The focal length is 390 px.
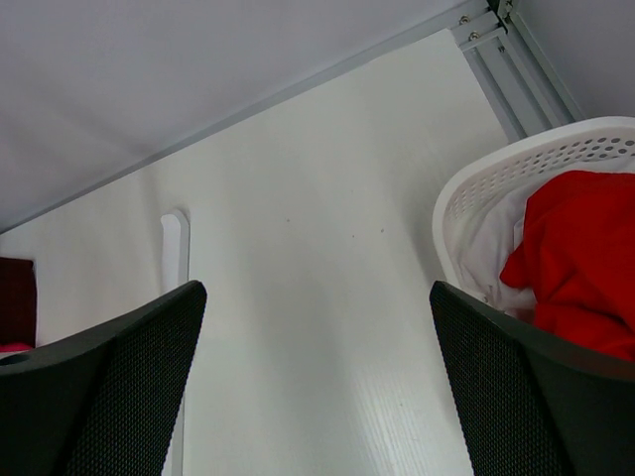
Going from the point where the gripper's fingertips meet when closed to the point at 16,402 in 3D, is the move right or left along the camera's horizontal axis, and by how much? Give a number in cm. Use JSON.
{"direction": "left", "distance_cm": 4.6}

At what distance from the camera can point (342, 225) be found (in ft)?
1.603

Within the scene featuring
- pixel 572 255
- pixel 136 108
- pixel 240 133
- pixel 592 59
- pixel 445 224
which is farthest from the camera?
pixel 240 133

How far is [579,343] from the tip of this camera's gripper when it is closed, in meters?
0.243

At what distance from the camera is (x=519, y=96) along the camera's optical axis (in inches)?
19.04

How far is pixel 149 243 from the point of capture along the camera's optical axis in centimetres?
56.1

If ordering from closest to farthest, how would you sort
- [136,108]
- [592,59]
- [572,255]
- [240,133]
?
[572,255] → [592,59] → [136,108] → [240,133]

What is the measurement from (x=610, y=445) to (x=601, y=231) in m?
0.284

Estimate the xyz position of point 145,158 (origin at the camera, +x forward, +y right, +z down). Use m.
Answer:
(0.605, -0.277, -0.129)

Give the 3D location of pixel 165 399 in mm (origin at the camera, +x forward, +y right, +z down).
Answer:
(113, -46, 47)

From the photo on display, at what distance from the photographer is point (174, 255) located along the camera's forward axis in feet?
1.713

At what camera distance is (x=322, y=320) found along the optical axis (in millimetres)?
468

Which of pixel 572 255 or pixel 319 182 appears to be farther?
pixel 319 182

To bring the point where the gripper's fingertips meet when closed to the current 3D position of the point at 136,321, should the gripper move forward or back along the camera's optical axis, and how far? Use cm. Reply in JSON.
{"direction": "back", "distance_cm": 4.8}

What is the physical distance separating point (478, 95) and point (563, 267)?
10.60 inches

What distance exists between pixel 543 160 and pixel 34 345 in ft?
2.372

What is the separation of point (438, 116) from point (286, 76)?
218 millimetres

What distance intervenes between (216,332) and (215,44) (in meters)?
0.356

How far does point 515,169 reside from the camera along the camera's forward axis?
389 mm

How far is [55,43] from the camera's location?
1.298 feet

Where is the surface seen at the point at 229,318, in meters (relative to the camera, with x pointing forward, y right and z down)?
(0.500, -0.119, 0.101)

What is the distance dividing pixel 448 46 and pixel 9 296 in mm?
740

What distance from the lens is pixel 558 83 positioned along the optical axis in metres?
0.477

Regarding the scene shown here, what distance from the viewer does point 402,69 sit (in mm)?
516

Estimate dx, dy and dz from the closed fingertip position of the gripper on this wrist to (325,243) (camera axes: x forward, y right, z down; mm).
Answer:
(339, 6, -13)

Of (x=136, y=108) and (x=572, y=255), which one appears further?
(x=136, y=108)
